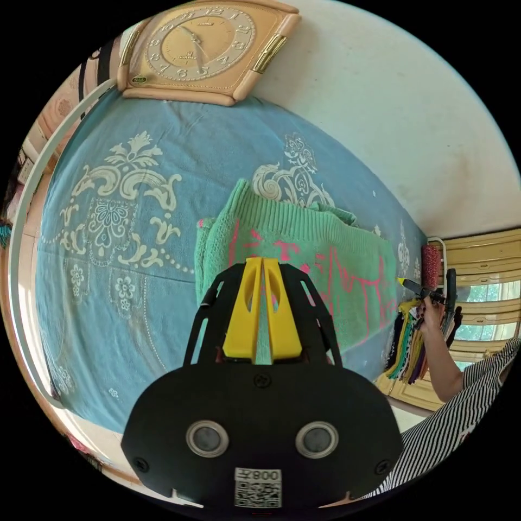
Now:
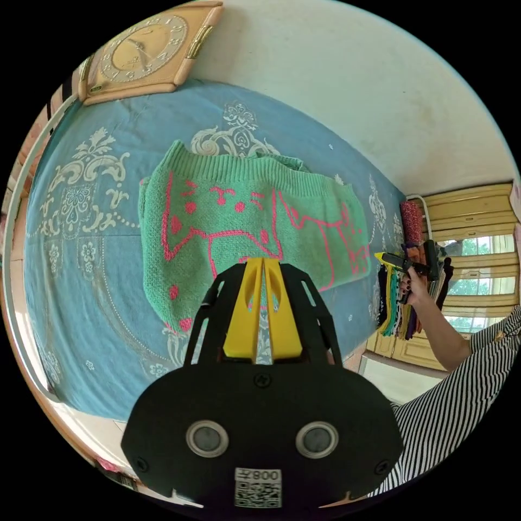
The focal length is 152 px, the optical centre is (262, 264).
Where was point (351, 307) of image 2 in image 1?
[369, 354]
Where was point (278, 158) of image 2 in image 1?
[336, 212]
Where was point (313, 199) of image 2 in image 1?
[360, 257]
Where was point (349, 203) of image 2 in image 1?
[386, 258]
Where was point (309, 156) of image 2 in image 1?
[356, 205]
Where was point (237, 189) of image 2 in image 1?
[301, 246]
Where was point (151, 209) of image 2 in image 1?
[216, 265]
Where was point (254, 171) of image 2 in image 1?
[317, 228]
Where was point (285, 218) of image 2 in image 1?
[337, 280]
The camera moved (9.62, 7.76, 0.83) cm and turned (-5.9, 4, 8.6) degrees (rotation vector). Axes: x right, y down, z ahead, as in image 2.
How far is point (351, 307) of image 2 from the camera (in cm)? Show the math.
Match in image 1: (369, 354)
Lens distortion: too large to triangulate
Depth by eye: about 49.9 cm
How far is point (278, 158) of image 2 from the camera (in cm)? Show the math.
Match in image 1: (336, 212)
Lens distortion: too large to triangulate
Depth by eye: about 34.1 cm
